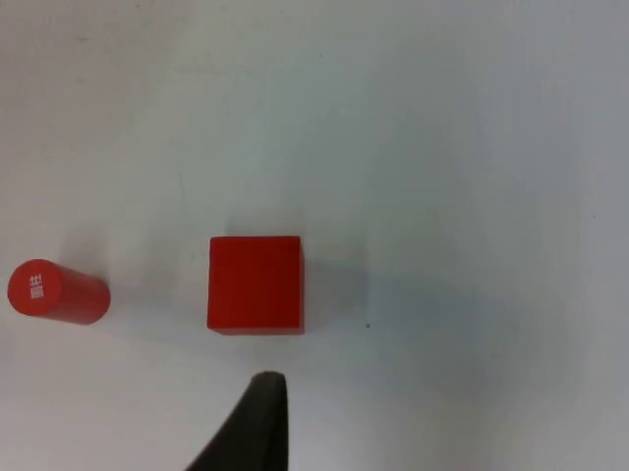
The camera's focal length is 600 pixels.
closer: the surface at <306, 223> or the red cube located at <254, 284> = The red cube located at <254, 284>.
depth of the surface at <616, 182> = 360 mm.
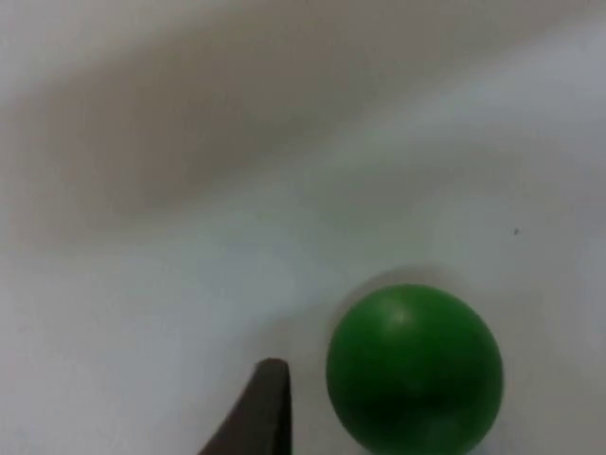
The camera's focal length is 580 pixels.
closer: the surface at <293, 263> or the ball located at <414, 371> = The ball located at <414, 371>.
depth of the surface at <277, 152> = 171 mm.
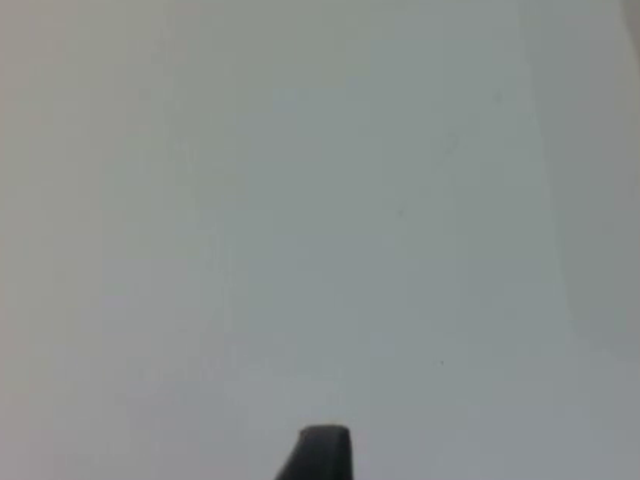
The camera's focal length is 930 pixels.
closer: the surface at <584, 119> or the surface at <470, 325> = The surface at <470, 325>.
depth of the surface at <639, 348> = 451 mm.
